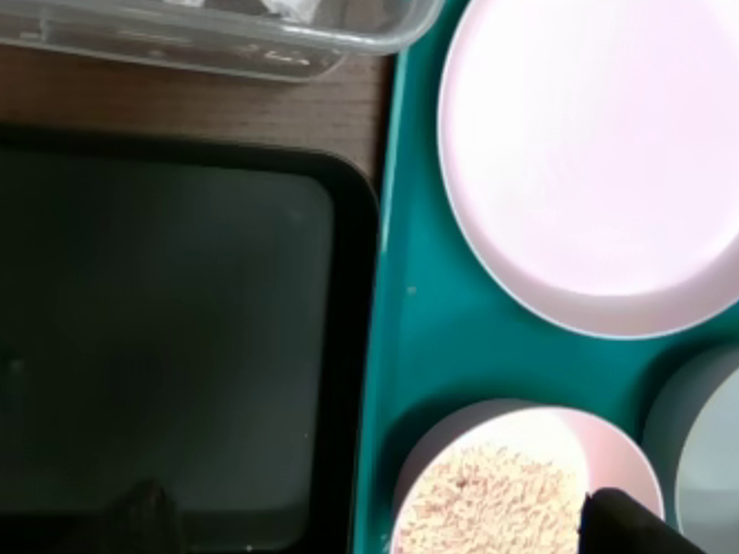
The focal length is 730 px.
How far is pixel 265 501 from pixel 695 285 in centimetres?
22.0

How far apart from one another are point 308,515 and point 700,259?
217mm

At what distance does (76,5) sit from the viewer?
0.185 metres

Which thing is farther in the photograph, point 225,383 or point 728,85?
point 728,85

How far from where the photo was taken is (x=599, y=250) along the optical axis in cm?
32.9

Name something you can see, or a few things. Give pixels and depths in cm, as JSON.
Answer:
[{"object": "black tray", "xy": [3, 325], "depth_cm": 28.6}, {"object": "rice dish", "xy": [504, 526], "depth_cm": 32.2}]

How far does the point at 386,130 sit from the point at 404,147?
1.2 centimetres

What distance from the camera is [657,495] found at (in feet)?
1.001

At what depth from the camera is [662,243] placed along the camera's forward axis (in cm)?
33.4

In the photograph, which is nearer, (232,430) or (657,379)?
(232,430)

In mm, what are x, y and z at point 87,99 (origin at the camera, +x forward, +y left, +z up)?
(281, 109, 69)

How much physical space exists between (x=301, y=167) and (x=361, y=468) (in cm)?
12.9

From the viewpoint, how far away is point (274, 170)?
0.976 ft

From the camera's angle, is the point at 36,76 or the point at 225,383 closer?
the point at 36,76

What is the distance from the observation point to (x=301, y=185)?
302 millimetres

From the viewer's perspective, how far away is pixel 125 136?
281 mm

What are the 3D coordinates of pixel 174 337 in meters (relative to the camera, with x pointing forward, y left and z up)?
(0.300, 0.080, -0.025)

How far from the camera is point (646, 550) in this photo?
0.243 ft
